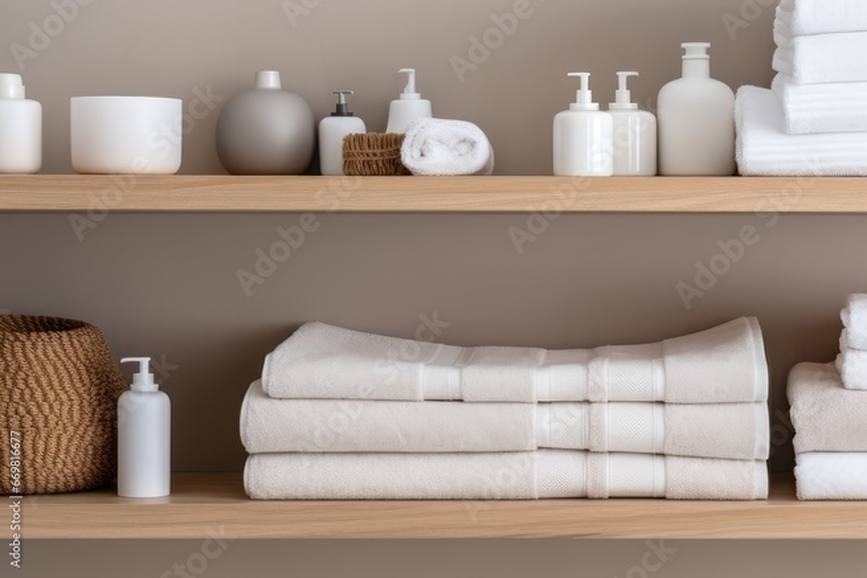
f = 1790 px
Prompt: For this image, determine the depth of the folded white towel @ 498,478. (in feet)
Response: 7.3

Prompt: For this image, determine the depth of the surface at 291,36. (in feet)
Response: 8.1

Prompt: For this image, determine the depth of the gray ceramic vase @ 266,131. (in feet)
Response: 7.7

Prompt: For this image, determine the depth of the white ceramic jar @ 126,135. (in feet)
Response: 7.4

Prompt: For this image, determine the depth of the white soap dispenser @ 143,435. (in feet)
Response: 7.5

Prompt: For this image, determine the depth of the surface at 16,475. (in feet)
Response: 7.4

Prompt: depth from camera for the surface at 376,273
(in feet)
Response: 8.2

